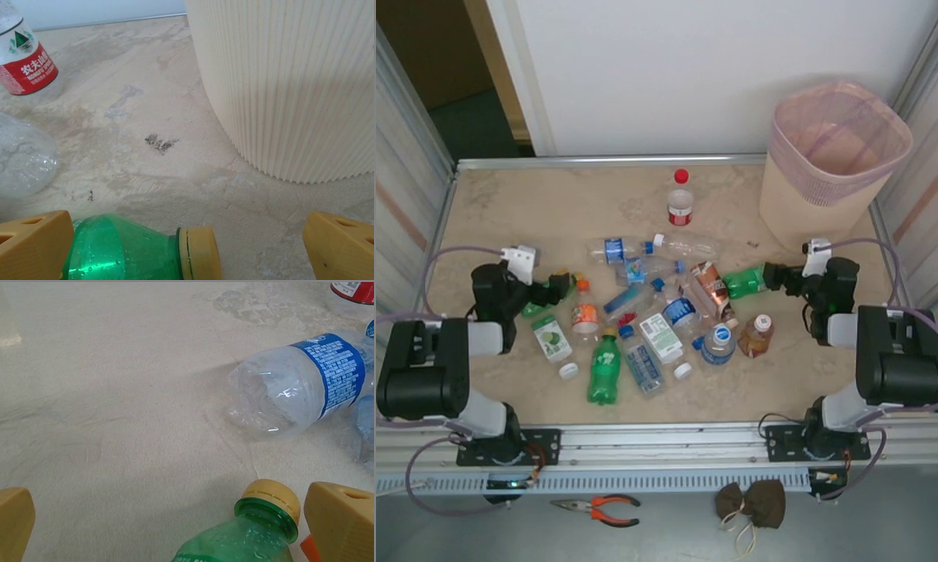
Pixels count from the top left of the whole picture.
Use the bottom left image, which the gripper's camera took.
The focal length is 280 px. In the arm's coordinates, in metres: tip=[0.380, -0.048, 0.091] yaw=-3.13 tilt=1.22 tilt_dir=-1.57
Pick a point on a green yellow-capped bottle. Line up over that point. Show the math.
Green yellow-capped bottle: at (252, 535)
Where the gripper would land: (161, 555)
Error right in the picture ≈ 0.039 m
Error up in the picture ≈ 0.000 m
Picture right, in the arm's axes = (cos(yaw), sin(yaw)) = (cos(-3.13), sin(-3.13)) = (-1.000, -0.012)
Picture up, in the arm's axes = (-sin(yaw), cos(yaw)) = (0.012, -1.000)
Move = error right * picture right + error up * picture up = 0.039 * (-1.000, -0.012) + 0.000 * (0.012, -1.000) = (-0.039, 0.000) m
Goal = tip + move = (0.380, -0.048) + (-0.039, 0.000) = (0.341, -0.048) m
Distance to move = sqrt((-0.039)^2 + 0.000^2) = 0.039 m
Lined up to begin with (within 0.02 m)? 0.039 >= 0.02, so no
